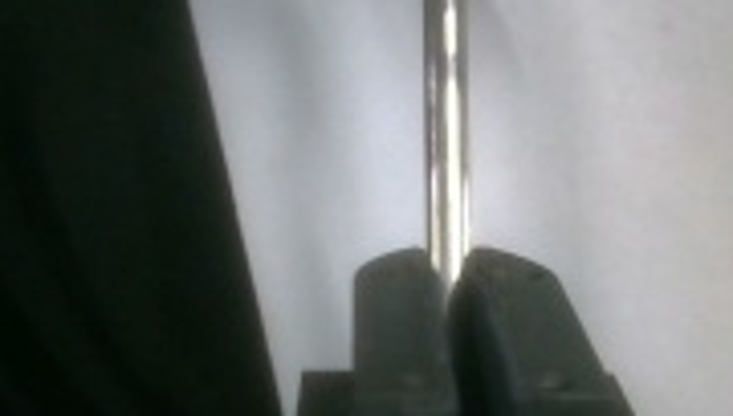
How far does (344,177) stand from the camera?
160mm

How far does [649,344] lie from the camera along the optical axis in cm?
14.9

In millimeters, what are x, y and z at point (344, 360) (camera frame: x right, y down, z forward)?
(-4, 26, 146)

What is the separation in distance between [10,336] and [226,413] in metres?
0.06

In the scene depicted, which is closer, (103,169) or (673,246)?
(673,246)

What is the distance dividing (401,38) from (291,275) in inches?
2.05

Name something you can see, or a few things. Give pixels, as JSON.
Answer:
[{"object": "chopstick", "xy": [441, 34]}]

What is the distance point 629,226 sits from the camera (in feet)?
0.52

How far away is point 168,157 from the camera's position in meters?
0.24

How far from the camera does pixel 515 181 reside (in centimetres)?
16.0

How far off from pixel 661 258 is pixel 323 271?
59mm

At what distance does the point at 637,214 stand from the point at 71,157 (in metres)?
0.16

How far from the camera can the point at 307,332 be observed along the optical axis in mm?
148

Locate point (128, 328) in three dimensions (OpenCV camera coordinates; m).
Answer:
(-0.060, 0.031, 0.222)

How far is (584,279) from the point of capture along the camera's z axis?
15.3 cm

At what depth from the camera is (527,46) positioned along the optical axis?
0.564ft

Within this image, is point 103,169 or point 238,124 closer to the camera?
point 238,124
